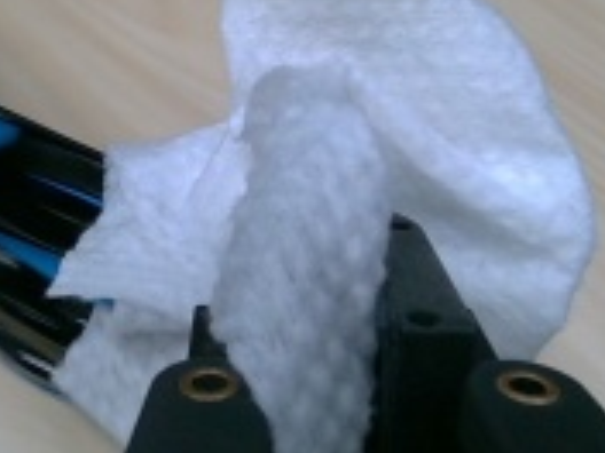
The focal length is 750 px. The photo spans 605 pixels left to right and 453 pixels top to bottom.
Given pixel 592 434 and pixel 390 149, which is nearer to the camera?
pixel 592 434

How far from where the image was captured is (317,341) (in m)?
0.080

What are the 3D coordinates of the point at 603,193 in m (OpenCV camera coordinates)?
(0.085, -0.010, 0.219)

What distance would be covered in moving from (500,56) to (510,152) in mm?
13

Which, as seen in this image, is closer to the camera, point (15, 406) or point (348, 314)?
point (348, 314)

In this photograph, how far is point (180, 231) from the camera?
0.354 ft

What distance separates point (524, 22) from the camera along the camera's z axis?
25.8 centimetres

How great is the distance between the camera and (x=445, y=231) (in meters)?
0.109

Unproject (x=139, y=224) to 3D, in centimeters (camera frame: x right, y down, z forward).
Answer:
(-2.5, 0.0, 11.3)

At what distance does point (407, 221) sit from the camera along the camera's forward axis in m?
0.103

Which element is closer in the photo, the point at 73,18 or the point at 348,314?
the point at 348,314

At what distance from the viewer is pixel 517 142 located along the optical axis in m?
0.103

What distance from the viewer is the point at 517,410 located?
0.066 m

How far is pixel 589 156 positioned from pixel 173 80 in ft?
0.420

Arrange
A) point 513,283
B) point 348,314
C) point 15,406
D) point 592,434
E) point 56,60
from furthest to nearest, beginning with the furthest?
point 56,60 → point 15,406 → point 513,283 → point 348,314 → point 592,434

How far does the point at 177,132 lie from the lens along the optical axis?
22.2 centimetres

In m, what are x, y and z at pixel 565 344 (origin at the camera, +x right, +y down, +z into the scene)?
(0.065, 0.029, 0.192)

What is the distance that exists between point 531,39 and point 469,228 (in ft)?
0.553

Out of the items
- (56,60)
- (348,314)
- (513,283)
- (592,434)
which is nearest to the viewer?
(592,434)

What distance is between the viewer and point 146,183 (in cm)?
11.5
